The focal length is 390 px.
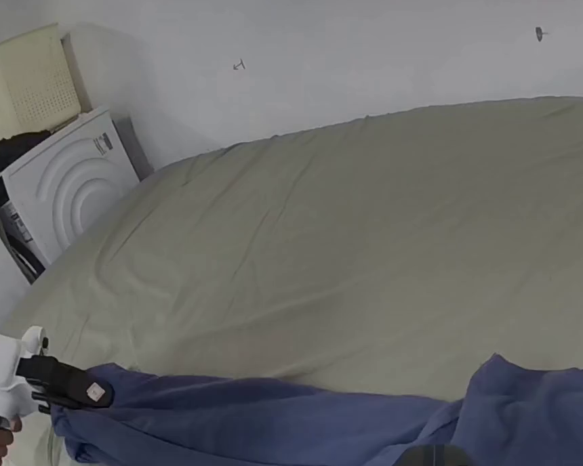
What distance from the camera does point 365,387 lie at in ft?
1.05

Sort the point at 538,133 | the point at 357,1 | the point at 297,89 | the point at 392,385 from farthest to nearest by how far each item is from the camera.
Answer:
the point at 297,89 > the point at 357,1 > the point at 538,133 > the point at 392,385

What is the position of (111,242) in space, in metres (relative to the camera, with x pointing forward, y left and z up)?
(0.976, 0.479, -0.011)

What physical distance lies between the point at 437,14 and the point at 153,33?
1.05 metres

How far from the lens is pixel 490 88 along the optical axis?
101.3 cm

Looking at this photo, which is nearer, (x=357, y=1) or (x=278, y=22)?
(x=357, y=1)

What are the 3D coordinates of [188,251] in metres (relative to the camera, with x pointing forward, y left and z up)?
(0.715, 0.192, -0.030)

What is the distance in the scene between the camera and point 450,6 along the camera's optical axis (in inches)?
37.20

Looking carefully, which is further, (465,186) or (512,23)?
(512,23)

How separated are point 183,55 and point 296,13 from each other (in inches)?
19.03

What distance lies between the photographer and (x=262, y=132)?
4.687ft

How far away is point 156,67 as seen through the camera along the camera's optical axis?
1462mm

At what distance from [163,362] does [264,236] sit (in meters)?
0.26

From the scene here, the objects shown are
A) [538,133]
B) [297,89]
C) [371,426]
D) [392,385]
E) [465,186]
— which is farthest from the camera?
[297,89]

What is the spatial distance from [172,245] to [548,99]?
978 mm

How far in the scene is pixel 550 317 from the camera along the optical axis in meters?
0.29

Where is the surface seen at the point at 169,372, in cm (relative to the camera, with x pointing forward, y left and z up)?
(45.5, 16.1, -16.2)

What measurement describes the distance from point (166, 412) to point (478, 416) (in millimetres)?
297

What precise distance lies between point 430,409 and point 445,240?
250 millimetres

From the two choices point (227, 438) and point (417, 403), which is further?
point (227, 438)

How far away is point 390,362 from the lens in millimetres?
332

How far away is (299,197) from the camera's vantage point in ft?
2.38

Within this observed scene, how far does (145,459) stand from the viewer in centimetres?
31.8
